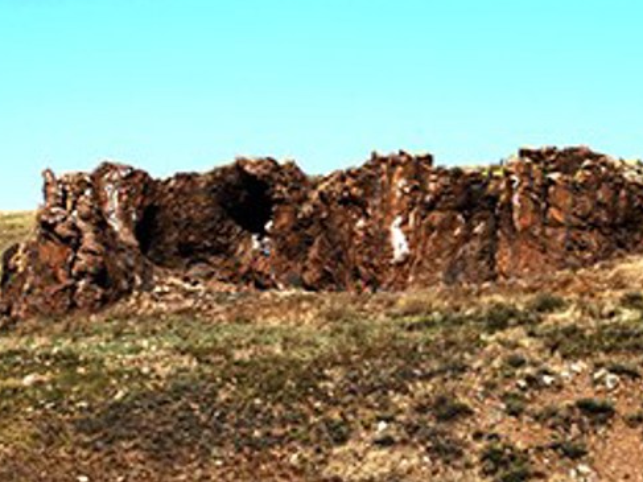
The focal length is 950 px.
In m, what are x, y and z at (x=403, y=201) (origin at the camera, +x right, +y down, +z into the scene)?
(4.03, -1.96, 46.71)

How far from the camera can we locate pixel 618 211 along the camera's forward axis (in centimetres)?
4485

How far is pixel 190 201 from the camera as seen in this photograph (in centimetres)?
4892

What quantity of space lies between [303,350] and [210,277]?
1602 cm

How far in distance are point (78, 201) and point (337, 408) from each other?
23595 millimetres

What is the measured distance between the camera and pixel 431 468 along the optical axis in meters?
23.9

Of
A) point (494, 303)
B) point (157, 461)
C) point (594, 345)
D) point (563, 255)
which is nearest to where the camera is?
point (157, 461)

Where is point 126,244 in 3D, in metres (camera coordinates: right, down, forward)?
(-9.33, 0.17, 45.75)

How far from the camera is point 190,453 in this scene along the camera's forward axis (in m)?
24.8

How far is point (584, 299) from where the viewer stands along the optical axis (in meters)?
36.5

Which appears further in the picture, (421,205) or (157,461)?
(421,205)

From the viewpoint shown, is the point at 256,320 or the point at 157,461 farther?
the point at 256,320

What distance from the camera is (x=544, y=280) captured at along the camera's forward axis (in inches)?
1609

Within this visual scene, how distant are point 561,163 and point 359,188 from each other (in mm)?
10065

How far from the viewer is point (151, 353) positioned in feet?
110

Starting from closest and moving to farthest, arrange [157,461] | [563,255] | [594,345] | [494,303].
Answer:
[157,461] < [594,345] < [494,303] < [563,255]

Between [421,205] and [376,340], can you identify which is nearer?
[376,340]

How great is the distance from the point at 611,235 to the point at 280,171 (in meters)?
17.0

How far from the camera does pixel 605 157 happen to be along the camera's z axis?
46.1 m

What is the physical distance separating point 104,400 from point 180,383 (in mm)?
2332

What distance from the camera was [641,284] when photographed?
38.1 m

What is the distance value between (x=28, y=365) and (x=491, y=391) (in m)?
15.9

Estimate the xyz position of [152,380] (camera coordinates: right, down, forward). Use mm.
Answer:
(-5263, 4345, 30090)
